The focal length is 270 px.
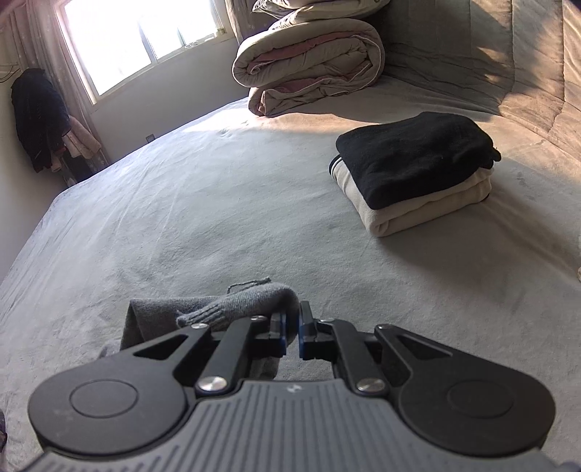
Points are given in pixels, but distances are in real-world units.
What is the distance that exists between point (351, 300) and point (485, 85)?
60.1 cm

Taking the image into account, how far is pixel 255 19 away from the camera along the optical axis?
1.59m

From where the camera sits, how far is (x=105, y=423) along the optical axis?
0.117 ft

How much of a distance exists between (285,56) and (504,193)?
2.420ft

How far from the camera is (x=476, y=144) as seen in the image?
0.23 metres

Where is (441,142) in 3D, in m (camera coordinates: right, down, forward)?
(0.172, -0.113, 0.262)

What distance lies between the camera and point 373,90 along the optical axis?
711 mm

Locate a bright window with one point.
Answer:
(138, 40)

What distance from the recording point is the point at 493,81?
407 mm

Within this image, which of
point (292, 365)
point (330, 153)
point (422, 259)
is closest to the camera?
point (292, 365)

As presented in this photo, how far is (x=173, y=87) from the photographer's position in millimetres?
1907

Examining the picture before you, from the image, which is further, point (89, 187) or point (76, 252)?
point (89, 187)

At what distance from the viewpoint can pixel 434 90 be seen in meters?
0.57

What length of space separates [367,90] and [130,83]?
85.06 inches

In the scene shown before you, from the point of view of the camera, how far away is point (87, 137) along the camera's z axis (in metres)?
1.78

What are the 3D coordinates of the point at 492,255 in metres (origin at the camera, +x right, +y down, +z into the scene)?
(0.214, 0.016, 0.230)

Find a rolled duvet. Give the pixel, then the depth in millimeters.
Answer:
[309, 62], 723 millimeters

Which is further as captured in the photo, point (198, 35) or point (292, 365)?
point (198, 35)

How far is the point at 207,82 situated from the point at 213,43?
36.5 cm
